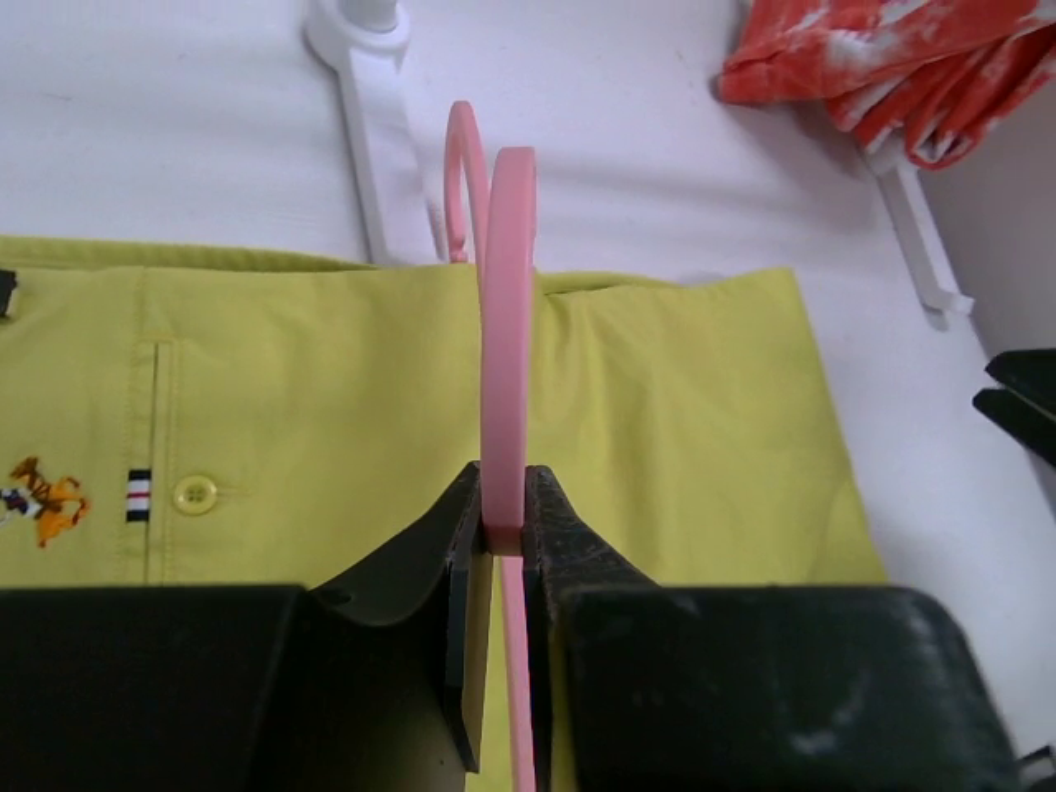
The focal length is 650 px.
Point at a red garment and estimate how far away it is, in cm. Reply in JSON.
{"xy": [933, 70], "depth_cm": 49.9}
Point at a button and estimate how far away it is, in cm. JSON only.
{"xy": [195, 494], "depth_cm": 24.1}
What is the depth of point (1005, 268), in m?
0.624
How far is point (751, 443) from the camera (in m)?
0.372
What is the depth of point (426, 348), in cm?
29.7
